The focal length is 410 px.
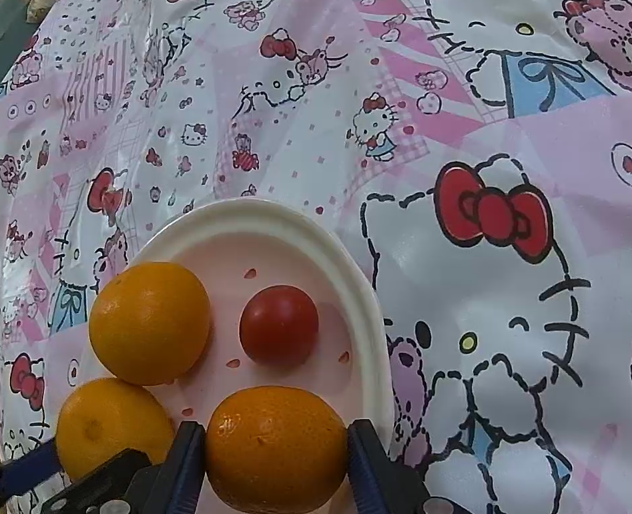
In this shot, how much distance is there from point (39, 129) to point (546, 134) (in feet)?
1.54

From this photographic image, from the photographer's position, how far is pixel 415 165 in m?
0.16

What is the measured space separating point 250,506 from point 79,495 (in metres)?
0.08

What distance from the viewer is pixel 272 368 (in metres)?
0.18

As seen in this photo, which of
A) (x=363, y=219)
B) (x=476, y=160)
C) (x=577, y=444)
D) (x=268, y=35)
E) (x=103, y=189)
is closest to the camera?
(x=577, y=444)

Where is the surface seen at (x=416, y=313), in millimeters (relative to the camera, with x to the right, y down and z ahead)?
(37, 20, 145)

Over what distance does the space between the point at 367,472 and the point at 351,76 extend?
0.18 meters

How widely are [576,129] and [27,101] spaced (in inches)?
20.23

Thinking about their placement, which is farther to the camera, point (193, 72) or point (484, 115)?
point (193, 72)

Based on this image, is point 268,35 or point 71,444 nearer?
point 71,444

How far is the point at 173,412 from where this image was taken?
0.649 ft

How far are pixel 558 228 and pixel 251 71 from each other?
19.8 centimetres

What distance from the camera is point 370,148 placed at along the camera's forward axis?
0.18 meters

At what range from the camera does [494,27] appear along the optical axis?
0.535 feet

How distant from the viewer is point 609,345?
0.345ft

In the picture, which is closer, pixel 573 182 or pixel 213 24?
pixel 573 182

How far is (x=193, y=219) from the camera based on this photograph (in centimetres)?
20.6

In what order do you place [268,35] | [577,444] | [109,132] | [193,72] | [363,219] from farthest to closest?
[109,132] > [193,72] > [268,35] > [363,219] > [577,444]

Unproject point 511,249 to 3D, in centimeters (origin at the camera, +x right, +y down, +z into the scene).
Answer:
(6.6, -0.5, 12.9)

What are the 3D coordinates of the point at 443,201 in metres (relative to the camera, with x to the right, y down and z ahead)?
(0.047, -0.022, 0.147)

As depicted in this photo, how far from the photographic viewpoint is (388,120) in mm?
175

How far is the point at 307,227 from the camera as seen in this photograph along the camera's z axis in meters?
0.16

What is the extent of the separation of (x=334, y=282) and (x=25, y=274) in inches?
11.71
